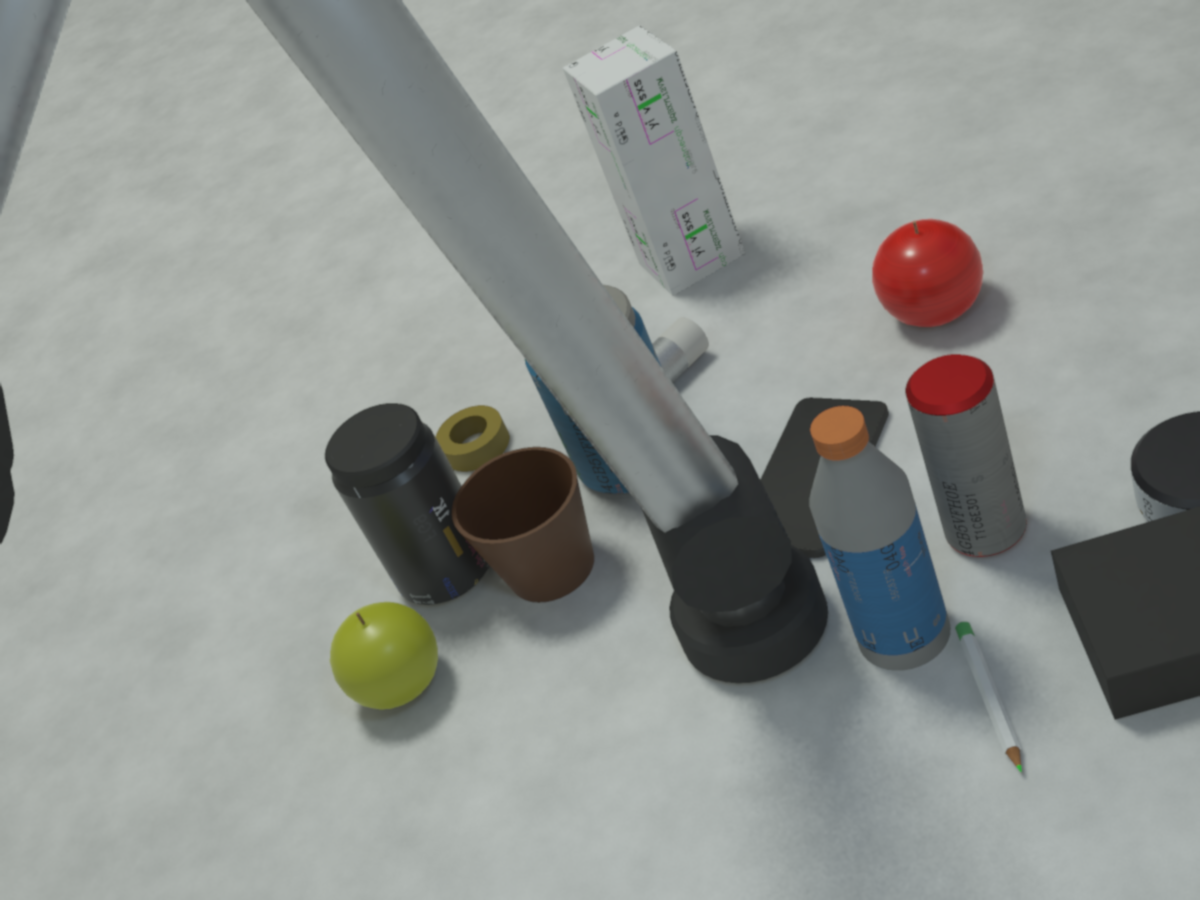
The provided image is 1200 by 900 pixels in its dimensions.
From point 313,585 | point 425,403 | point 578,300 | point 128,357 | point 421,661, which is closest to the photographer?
point 578,300

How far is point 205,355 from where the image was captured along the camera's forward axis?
5.051 ft

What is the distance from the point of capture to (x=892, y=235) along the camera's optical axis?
1.210 m

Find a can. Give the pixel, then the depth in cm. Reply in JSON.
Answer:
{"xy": [967, 454], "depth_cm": 98.9}

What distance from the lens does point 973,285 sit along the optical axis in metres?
1.193

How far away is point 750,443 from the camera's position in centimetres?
120.4

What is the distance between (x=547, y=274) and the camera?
33.33 inches

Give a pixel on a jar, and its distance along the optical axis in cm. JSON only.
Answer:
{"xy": [404, 501], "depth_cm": 111.7}

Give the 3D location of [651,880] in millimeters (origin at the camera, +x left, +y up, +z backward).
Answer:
(-30, -251, -959)

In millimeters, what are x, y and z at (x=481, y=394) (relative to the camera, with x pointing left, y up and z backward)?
(97, 46, -1355)

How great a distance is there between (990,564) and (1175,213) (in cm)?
36.2

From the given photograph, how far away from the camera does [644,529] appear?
1.175 m

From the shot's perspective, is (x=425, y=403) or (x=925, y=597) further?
(x=425, y=403)

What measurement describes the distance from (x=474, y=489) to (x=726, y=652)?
0.236m

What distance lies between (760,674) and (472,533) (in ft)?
0.772

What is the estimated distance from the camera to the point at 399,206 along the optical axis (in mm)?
1622

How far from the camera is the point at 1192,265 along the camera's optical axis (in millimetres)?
1187

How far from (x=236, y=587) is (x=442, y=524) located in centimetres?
22.6

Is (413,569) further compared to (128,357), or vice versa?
(128,357)
